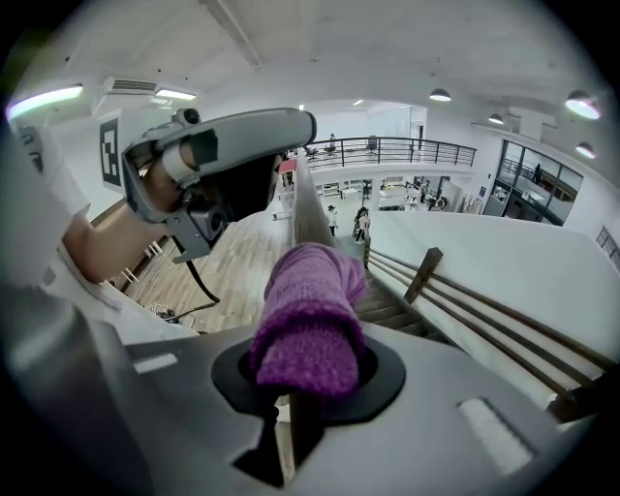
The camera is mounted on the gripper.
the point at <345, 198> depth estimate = 8.33m
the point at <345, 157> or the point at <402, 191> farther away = the point at <402, 191>
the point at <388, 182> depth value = 8.39m
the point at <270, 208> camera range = 2.81m
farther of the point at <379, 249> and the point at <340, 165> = the point at <340, 165>
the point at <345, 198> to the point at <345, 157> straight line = 3.85m
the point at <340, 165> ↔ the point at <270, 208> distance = 3.03m
